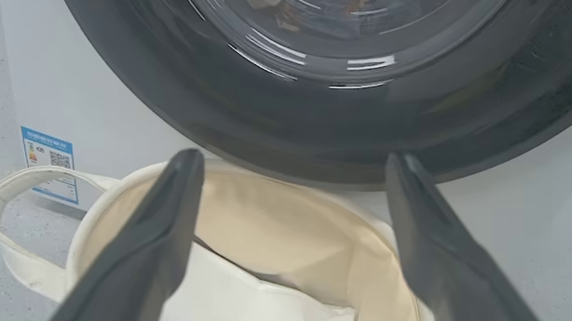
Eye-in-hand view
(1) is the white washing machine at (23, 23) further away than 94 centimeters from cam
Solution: no
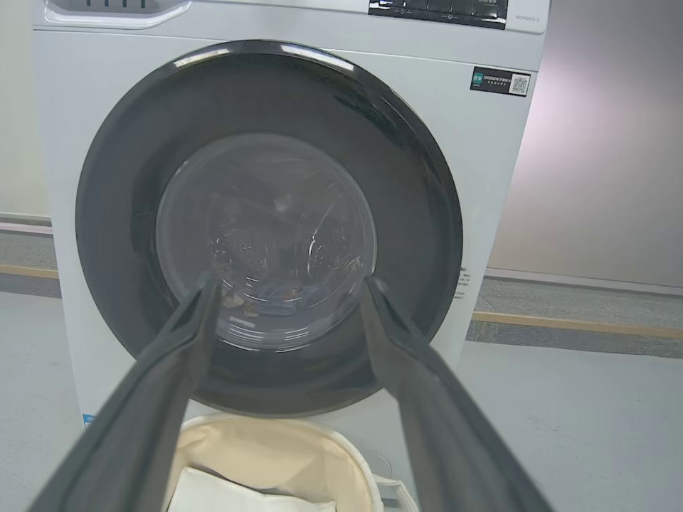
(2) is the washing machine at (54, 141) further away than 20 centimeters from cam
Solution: yes
